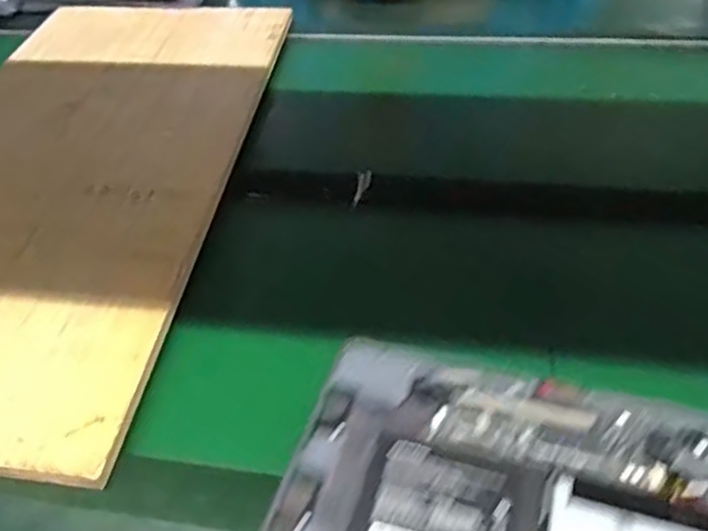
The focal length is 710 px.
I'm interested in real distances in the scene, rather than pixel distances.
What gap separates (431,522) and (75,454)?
0.773ft

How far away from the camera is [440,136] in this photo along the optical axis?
0.877 metres

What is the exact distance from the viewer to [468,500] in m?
0.390

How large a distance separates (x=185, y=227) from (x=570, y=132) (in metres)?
0.510

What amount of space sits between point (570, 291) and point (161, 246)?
369 millimetres

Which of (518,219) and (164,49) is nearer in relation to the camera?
(518,219)

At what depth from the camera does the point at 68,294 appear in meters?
0.565

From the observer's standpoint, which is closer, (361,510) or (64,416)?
(361,510)

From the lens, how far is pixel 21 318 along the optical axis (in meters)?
0.541

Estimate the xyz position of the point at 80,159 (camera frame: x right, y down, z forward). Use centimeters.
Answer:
(-27.9, -10.8, 70.0)

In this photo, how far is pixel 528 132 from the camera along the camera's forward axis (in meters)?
0.894

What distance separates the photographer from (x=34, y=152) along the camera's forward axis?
71.8cm

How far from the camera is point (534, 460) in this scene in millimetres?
411

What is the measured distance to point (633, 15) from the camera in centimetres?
104.4

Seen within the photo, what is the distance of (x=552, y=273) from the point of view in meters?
0.675

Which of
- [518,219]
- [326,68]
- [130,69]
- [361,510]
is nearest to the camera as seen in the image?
[361,510]

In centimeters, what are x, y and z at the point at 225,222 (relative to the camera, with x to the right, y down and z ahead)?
(-12.4, -4.1, 66.7)

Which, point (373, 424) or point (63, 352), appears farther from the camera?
point (63, 352)

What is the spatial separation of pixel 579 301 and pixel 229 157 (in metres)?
0.357

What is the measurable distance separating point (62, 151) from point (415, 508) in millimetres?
533

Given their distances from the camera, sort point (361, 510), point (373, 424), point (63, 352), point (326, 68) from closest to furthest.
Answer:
point (361, 510)
point (373, 424)
point (63, 352)
point (326, 68)

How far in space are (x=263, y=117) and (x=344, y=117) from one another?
0.104m

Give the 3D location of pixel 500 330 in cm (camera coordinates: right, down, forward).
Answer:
(13.1, 5.9, 67.0)
